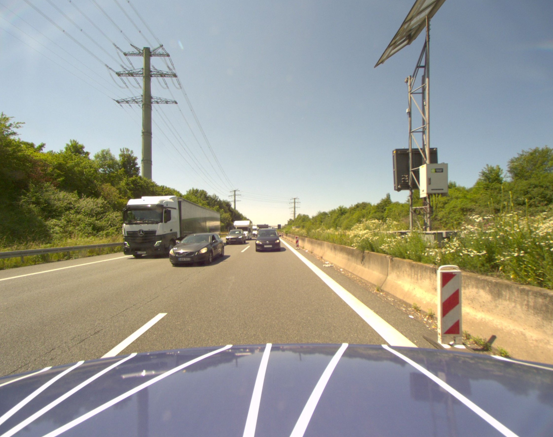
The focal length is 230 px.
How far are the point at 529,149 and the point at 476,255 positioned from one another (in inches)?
1588

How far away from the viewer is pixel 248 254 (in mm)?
15138

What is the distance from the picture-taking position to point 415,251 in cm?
442

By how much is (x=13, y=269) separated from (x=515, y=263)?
17.9 m

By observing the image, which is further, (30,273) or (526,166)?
(526,166)

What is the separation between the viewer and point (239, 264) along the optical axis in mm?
10685

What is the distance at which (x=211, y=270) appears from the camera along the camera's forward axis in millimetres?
9213

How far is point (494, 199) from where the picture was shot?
28491 mm

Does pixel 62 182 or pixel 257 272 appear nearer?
pixel 257 272

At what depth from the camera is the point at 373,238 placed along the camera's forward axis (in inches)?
266

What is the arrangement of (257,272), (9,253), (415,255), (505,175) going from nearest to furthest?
(415,255), (257,272), (9,253), (505,175)

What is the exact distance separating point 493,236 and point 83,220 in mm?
27604

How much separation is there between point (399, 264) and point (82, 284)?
9459mm

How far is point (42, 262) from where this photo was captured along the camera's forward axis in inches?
480

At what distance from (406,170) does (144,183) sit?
4354 cm

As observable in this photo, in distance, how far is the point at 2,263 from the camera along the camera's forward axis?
1030 cm

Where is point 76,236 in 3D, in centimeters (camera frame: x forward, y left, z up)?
(1866, 1725, -158)

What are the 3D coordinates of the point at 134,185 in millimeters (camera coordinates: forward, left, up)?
(38654, 24713, 5665)

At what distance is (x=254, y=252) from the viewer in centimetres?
1658

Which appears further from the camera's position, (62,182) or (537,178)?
(537,178)

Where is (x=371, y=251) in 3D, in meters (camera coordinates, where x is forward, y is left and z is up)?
(6.31, -2.63, -0.93)

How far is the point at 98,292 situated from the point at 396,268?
784 cm

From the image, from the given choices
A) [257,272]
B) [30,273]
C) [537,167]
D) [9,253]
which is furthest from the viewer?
[537,167]
